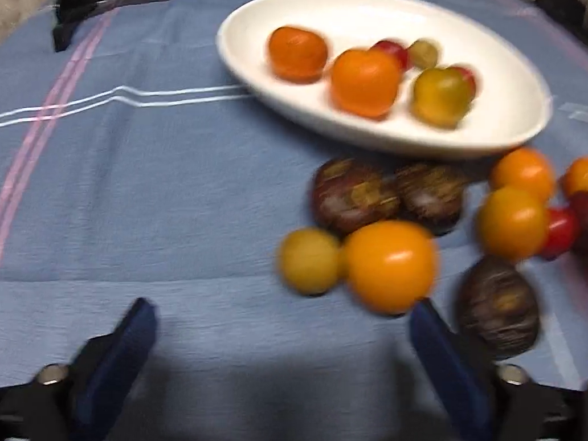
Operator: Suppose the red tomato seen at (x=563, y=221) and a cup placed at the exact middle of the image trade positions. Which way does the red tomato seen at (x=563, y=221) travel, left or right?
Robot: Left
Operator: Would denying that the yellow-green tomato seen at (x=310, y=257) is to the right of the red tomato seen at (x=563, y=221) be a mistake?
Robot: No
